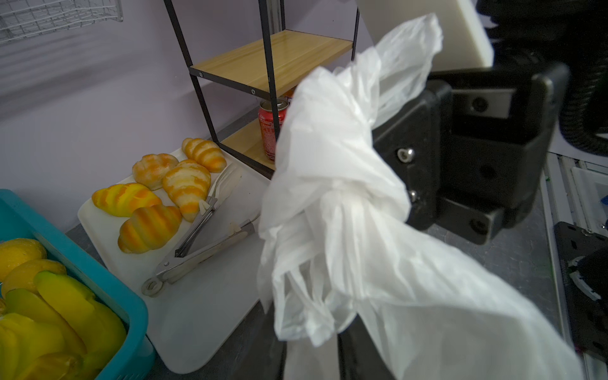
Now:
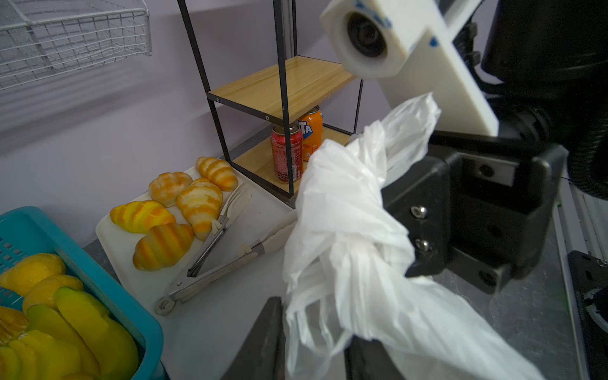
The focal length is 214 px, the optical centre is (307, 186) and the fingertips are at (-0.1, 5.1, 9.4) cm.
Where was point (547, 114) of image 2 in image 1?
[543, 58]
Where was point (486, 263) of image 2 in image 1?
[477, 209]
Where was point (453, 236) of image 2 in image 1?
[443, 185]
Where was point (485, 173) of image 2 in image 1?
[478, 108]
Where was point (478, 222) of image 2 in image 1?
[469, 165]
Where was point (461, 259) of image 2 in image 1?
[451, 210]
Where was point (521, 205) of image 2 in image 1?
[517, 137]
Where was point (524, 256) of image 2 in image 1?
[518, 196]
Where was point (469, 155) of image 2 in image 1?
[460, 90]
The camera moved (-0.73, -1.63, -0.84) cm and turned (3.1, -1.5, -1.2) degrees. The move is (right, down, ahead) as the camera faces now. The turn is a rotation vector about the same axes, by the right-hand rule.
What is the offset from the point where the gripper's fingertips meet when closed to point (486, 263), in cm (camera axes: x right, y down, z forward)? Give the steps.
Match in image 1: (477, 209)
Lens distortion: small, but non-square pixels can throw off triangulation
Estimated depth ≈ 10.0 cm
Right of the camera ≈ 8.4 cm
Down from the camera ≈ 3.4 cm
Offset = (right, down, depth) - fingertips = (8.4, 3.4, 10.0) - (-0.1, 5.1, 9.4) = (8.5, -1.7, 0.6) cm
Is that point where the fingertips would close? no
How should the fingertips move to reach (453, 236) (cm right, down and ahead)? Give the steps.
Match in image 1: (443, 185)
Lens distortion: small, but non-square pixels can throw off triangulation
Estimated depth ≈ 11.5 cm
Right of the camera ≈ 7.9 cm
Down from the camera ≈ 2.5 cm
Offset = (right, down, depth) - fingertips = (7.9, 2.5, 11.5) - (-0.1, 5.1, 9.4) = (8.0, -2.6, 2.1) cm
Is that point where the fingertips would close? no
